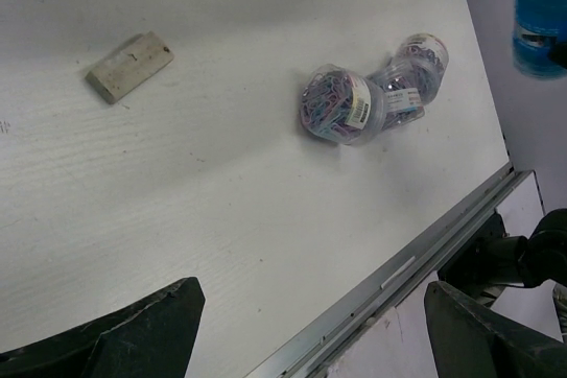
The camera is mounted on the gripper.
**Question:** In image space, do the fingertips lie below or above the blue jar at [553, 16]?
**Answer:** Below.

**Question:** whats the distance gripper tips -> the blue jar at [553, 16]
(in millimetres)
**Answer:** 267 millimetres.

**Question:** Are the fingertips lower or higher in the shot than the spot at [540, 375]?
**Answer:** Higher.

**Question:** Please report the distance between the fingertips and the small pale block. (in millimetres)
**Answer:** 200 millimetres.

